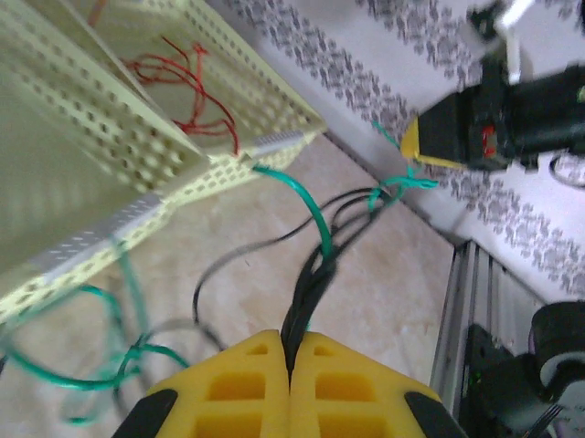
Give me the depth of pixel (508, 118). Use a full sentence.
The z-distance from the camera to pixel (508, 118) is 24.4 cm.
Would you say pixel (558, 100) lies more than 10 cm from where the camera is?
yes
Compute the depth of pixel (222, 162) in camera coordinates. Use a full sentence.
The z-distance from the camera to pixel (222, 162) is 30.9 cm.
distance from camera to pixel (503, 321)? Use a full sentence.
The camera is separated from pixel (503, 321) by 50.3 cm.
